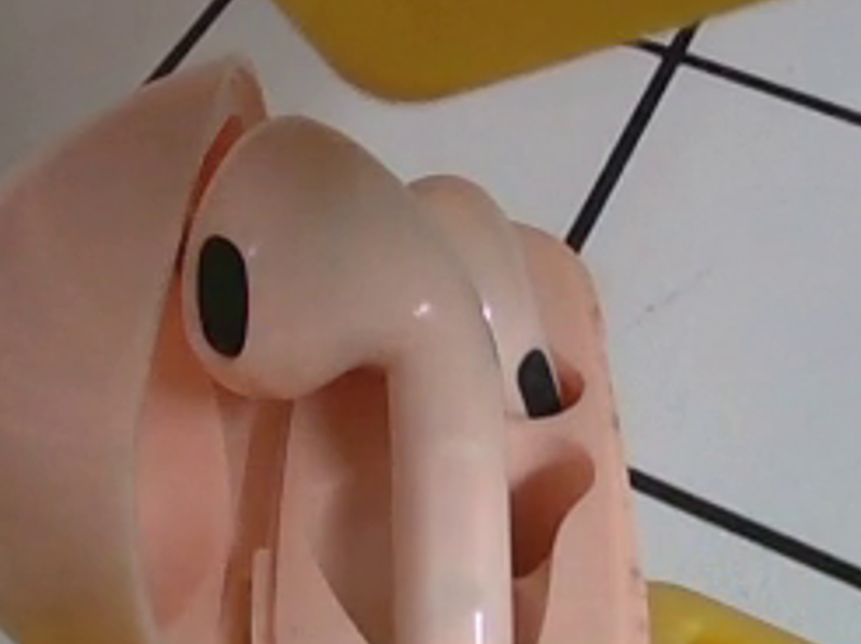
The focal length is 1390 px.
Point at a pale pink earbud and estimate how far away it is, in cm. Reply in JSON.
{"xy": [316, 278], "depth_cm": 7.3}
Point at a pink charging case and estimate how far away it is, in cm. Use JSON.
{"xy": [169, 533], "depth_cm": 6.7}
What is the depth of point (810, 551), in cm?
23.9
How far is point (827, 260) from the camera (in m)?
0.276
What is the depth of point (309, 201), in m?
0.075
